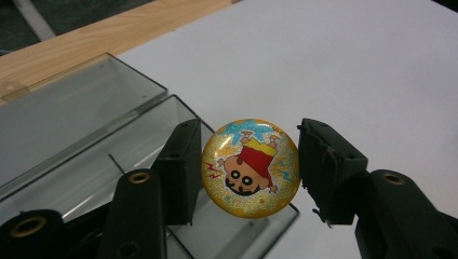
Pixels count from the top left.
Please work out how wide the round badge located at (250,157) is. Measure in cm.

3.7 cm.

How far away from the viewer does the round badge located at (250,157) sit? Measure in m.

0.089 m.

